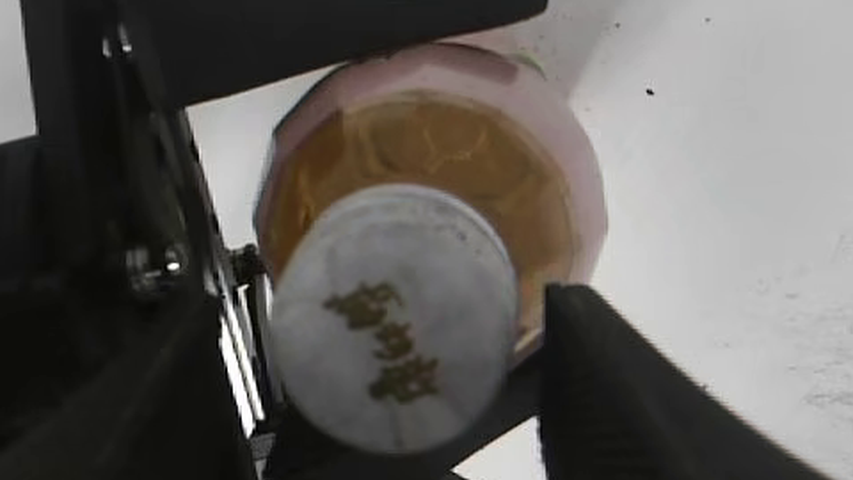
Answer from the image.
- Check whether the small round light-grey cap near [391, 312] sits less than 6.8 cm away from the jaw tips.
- yes
